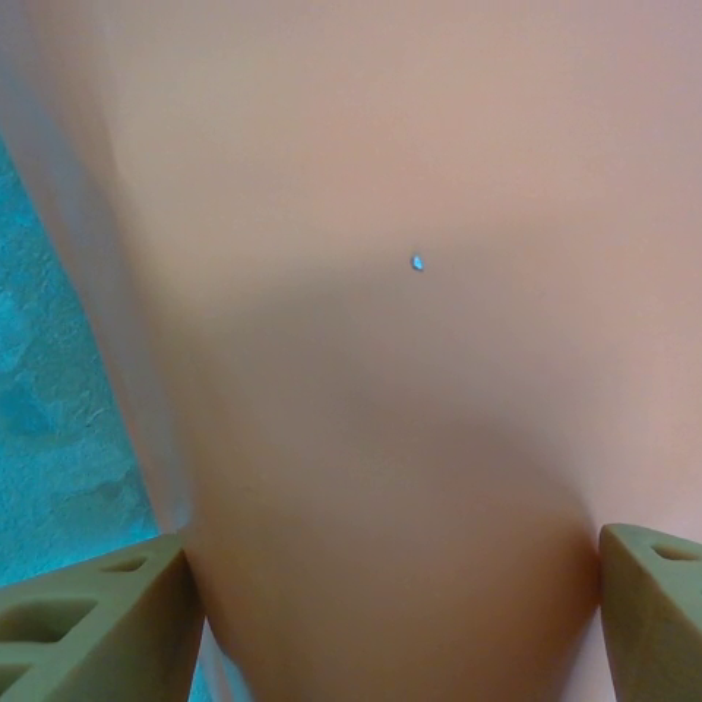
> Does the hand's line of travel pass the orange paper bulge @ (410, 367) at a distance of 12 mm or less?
No.
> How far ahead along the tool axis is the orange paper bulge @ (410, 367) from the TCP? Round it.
2 cm.
